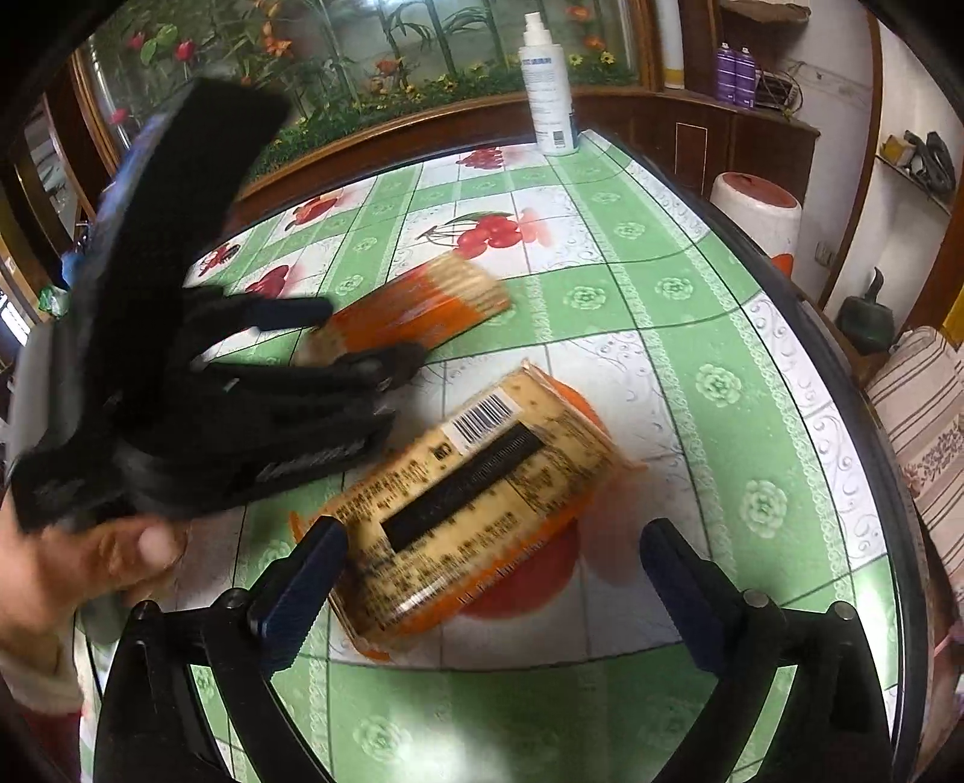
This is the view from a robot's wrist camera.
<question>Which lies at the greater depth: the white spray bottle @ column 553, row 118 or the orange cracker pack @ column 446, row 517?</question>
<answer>The white spray bottle</answer>
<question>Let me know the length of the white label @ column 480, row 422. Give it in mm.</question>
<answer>26 millimetres</answer>
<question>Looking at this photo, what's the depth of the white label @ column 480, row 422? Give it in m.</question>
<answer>0.130 metres</answer>
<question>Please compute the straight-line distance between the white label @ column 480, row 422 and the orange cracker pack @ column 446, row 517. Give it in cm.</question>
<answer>3.6 centimetres</answer>
